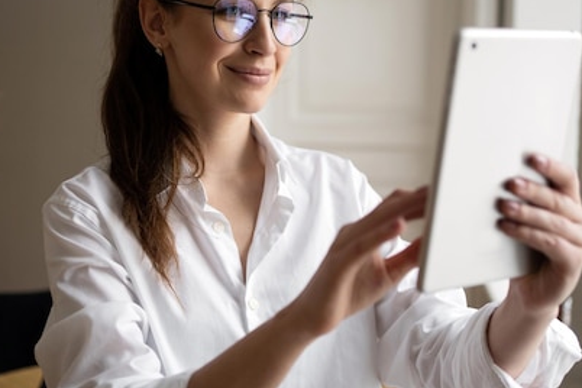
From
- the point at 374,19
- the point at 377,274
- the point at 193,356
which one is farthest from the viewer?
the point at 374,19

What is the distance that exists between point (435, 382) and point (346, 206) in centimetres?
31

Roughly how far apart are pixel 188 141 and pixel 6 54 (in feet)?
9.68

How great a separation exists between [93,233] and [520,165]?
58 cm

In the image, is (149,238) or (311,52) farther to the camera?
(311,52)

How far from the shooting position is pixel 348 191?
1337mm

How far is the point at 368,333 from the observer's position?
1.25 meters

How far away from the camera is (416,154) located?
387cm

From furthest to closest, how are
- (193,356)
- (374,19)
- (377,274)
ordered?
(374,19) → (193,356) → (377,274)

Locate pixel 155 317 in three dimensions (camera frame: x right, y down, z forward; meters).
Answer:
(-0.18, 0.17, 1.13)

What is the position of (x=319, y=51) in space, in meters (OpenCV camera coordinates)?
(0.13, -0.65, 3.81)

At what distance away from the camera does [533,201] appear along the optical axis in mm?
874

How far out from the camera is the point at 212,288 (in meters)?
1.18

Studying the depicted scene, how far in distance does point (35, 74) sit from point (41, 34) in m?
0.19

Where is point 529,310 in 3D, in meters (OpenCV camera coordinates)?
(0.28, 0.13, 0.99)

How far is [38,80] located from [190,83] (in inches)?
114

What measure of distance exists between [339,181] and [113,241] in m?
0.38

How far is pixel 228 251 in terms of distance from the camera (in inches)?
47.7

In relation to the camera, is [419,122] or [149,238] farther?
[419,122]

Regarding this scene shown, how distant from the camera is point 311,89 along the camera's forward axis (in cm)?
385

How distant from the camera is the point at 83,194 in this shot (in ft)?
3.88

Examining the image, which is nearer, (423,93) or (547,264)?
(547,264)

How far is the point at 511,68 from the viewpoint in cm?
83
